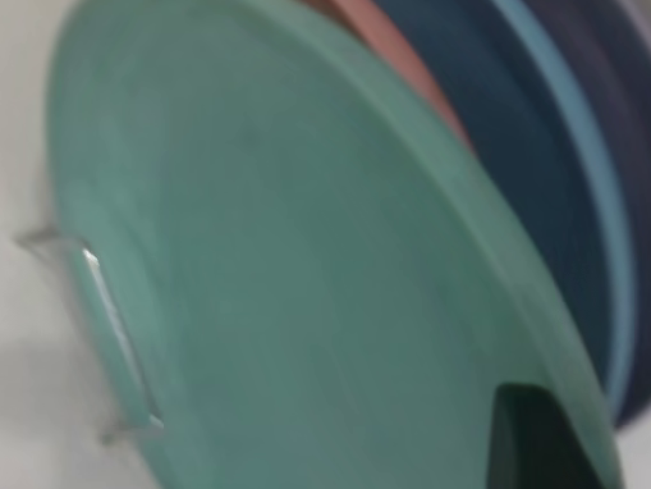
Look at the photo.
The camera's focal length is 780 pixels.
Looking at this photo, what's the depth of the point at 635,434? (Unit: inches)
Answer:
17.6 inches
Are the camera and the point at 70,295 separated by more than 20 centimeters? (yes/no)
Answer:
yes
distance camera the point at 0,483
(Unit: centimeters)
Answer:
30.3 centimeters
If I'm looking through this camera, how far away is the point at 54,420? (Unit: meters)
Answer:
0.315 meters
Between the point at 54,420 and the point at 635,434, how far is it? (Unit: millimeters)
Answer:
316 millimeters
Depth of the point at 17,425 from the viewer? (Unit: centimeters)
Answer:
30.9 centimeters
